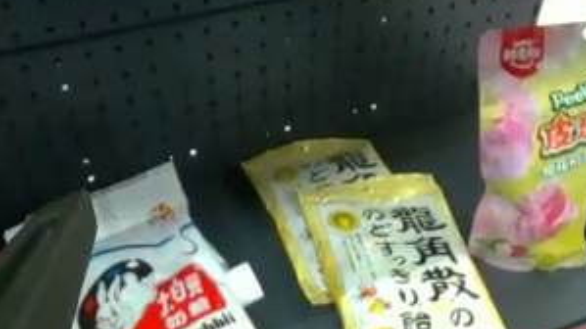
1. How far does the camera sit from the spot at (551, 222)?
515 millimetres
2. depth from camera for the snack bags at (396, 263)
515 millimetres
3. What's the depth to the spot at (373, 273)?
505 millimetres
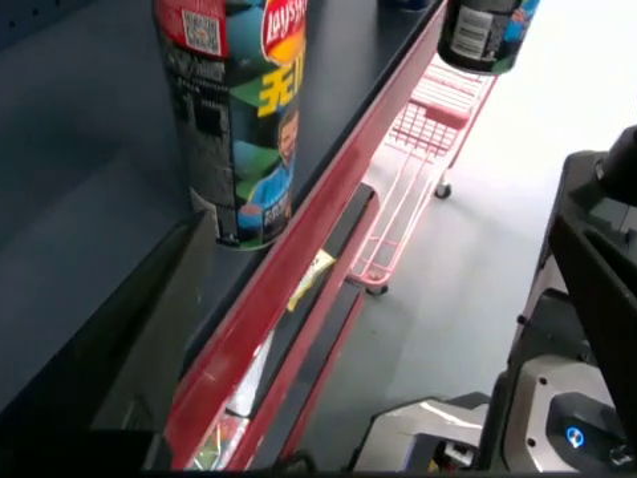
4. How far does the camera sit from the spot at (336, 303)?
1220 millimetres
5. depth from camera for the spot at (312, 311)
748 millimetres
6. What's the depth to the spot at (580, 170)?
541 millimetres
